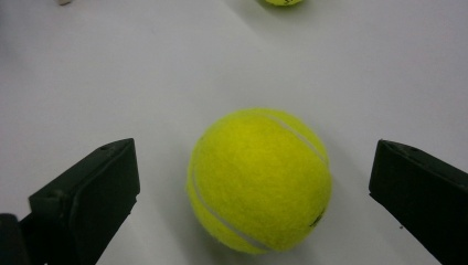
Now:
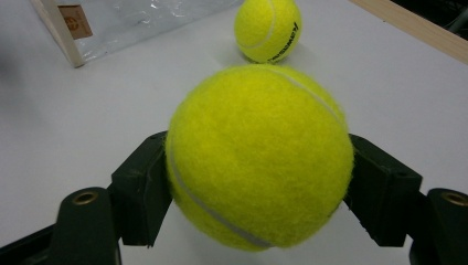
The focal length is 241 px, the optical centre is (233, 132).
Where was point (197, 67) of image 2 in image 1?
[201, 10]
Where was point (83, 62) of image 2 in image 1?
[70, 0]
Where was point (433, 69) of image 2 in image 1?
out of view
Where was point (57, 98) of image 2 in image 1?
[40, 39]
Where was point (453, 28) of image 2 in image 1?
out of view
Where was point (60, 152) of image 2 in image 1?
[42, 99]
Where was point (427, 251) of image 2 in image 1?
on the gripper
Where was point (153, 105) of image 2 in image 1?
[149, 50]
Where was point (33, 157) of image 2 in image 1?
[12, 102]
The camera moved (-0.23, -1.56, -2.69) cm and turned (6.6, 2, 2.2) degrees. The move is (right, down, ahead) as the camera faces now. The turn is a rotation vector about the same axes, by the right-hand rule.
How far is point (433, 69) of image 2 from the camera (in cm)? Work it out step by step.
Match in image 1: out of view, so can't triangulate
Depth ≈ 26.8 cm
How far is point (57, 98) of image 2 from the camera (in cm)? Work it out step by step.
Match in image 1: (40, 39)
Lens distortion: small
With the camera's turn undone = (40, 39) rotated by (-6.6, -2, -2.2) degrees = (30, 75)
Parallax in x = 30 − 57 = -27 px
Pixels from centre = 30 − 233 = -203 px
Depth = (focal length × move right − pixels from centre × move ahead) ÷ parallax = (241 × (-0.23) − (-203) × (-2.69)) ÷ (-27) = (-55.43 − 546.07) ÷ (-27) = -601.5 ÷ (-27) = 22.3 cm
